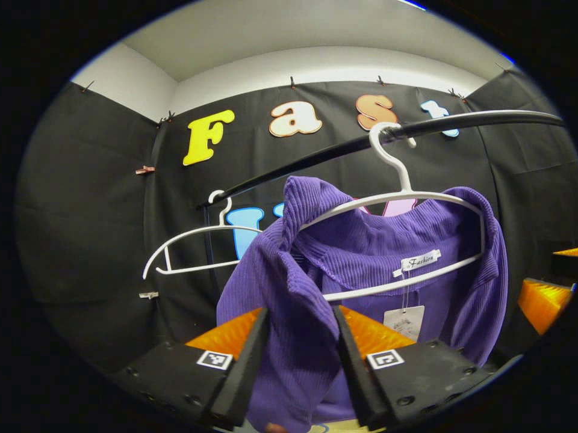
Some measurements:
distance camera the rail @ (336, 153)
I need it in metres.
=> Estimated at 0.227 m.
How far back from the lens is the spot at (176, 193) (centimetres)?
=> Depth: 81.8 cm.
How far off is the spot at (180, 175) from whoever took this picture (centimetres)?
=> 82.7 cm.
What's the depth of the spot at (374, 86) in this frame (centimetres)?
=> The depth is 71.2 cm.
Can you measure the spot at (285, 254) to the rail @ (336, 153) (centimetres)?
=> It comes to 17.0 cm.
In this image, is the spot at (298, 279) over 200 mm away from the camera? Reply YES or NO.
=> NO
